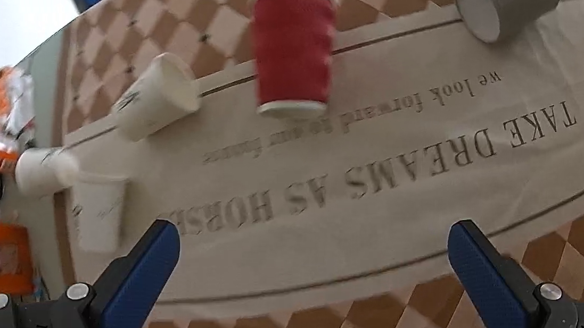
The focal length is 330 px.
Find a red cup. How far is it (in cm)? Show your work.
Pixel: (293, 19)
Edge pixels: (254, 52), (331, 52)
Apparent size = 331 - 254 = 77 px
Actual size: about 7.0 cm
Distance from the camera = focal length * actual size / apparent size = 330 * 7.0 / 77 = 30.0 cm
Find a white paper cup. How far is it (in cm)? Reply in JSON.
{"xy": [165, 93], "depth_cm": 29.8}
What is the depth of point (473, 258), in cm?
9.6
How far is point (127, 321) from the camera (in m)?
0.072
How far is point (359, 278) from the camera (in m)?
0.281
